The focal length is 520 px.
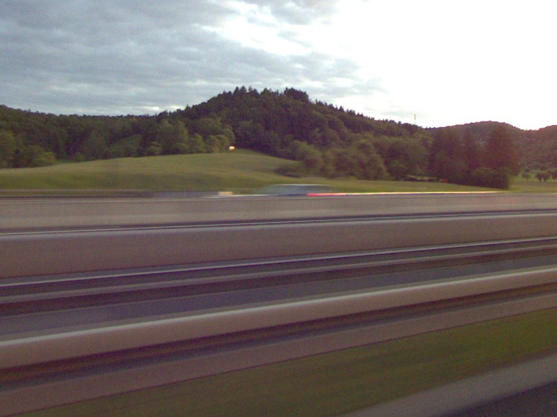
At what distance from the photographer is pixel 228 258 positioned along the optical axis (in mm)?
2948

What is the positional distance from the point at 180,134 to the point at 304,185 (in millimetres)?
70180

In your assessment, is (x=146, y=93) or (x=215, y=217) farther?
(x=215, y=217)

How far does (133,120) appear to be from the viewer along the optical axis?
206 inches

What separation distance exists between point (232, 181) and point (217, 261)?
6640 centimetres

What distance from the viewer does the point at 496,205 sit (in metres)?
28.9

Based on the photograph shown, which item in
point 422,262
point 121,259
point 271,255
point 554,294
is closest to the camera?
point 121,259

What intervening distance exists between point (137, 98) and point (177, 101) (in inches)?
17.1

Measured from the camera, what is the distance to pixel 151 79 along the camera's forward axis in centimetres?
508

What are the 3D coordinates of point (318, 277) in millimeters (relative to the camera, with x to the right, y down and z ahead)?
(524, 858, 6871)

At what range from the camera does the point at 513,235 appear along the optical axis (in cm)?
440

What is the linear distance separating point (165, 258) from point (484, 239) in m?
2.66

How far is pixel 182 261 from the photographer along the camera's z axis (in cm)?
280

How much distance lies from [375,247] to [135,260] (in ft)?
5.54

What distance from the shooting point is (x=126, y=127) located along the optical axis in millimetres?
5259

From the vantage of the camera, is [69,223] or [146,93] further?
[69,223]

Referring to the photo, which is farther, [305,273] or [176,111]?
[305,273]

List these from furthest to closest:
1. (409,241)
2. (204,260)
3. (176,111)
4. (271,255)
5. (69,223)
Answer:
(69,223), (176,111), (409,241), (271,255), (204,260)

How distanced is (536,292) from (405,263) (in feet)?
11.4

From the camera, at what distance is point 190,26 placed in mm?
4989

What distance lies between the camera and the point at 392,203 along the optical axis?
2493cm

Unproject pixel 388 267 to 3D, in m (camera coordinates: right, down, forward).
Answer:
(1.56, 0.81, 7.49)

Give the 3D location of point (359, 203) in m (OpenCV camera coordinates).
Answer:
(3.71, -0.24, 23.86)
